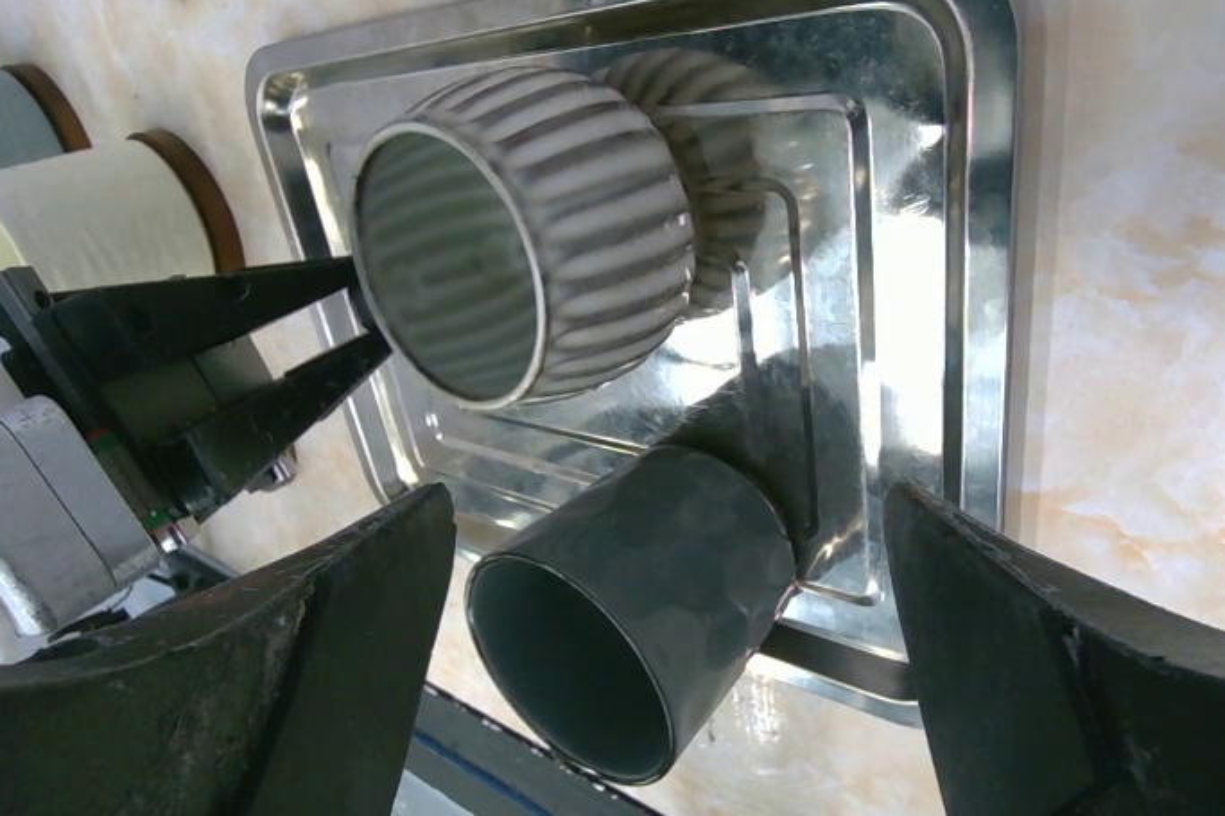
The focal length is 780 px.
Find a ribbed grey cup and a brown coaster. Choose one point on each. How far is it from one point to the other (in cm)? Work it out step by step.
Ribbed grey cup: pixel (522, 201), depth ≈ 19.9 cm
Brown coaster: pixel (158, 138), depth ≈ 43.4 cm
Difference across the image ≈ 27.5 cm
Depth difference = 43.4 − 19.9 = 23.5 cm
Distance = √(difference across the image² + depth difference²) = √(27.5² + 23.5²) = 36.2 cm
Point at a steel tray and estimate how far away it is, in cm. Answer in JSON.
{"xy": [833, 381], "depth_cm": 25.3}
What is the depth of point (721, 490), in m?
0.277
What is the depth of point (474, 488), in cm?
40.4
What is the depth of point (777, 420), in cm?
27.3
